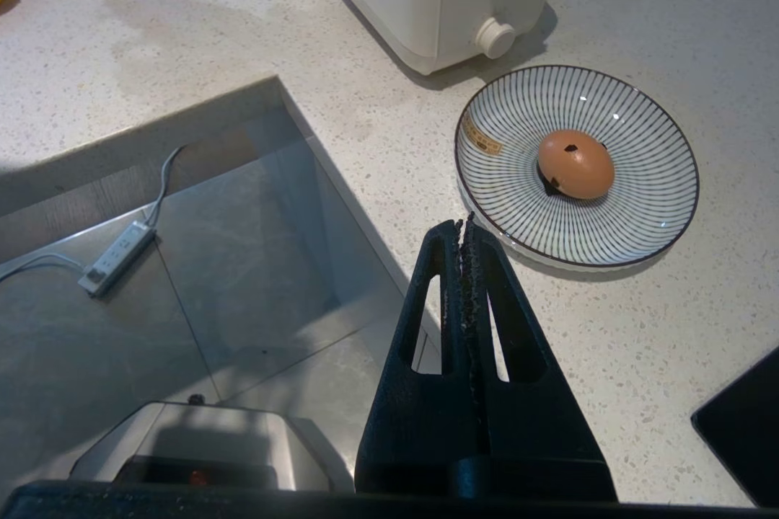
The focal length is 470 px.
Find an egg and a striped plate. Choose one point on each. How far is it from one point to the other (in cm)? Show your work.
Egg: pixel (576, 166), depth ~ 32.0 cm
Striped plate: pixel (609, 231), depth ~ 34.1 cm
Gap across the image ~ 5.3 cm
Depth gap = 34.1 - 32.0 = 2.1 cm
Total distance = sqrt(gap across the image**2 + depth gap**2) = sqrt(5.3**2 + 2.1**2) = 5.7 cm
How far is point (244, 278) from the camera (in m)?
1.200
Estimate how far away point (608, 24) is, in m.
0.455
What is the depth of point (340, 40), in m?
0.416
